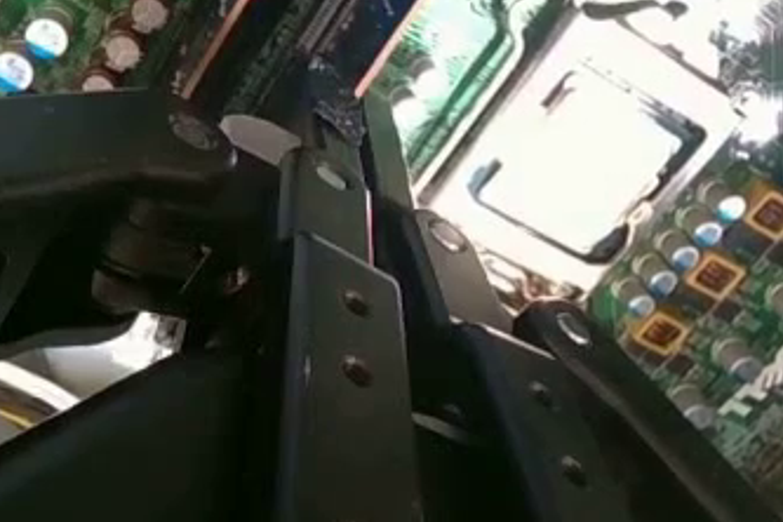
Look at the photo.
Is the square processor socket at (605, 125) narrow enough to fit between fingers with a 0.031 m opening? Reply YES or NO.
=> NO
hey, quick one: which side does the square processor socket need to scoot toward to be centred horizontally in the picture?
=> left
